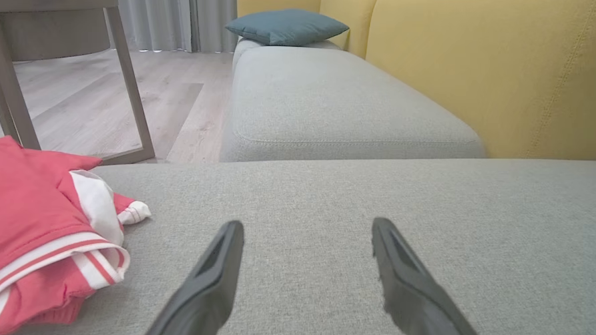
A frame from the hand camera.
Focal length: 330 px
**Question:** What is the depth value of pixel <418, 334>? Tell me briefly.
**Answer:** Maybe 0.069 metres.

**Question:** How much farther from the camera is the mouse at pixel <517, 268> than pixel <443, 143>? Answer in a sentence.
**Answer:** I can't see the mouse here.

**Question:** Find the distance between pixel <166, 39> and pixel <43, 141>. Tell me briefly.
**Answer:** Approximately 2.471 metres.

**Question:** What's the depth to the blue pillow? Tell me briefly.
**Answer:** Roughly 1.660 metres.

